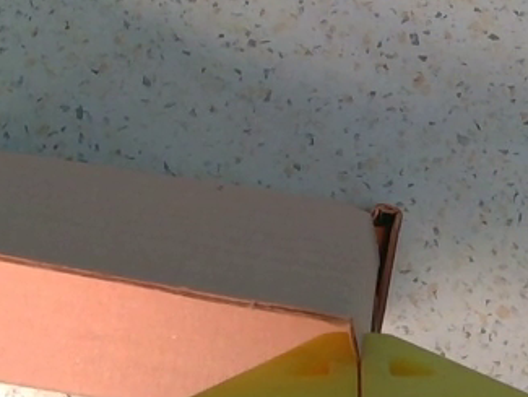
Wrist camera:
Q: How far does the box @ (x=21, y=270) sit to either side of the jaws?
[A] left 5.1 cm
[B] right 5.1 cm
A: A
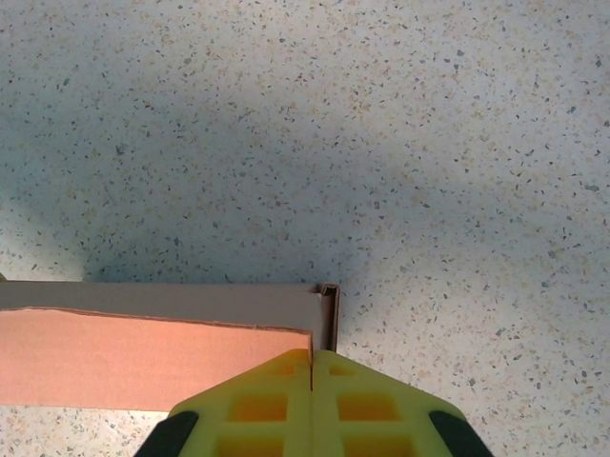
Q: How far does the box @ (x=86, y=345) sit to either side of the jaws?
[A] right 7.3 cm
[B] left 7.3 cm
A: B
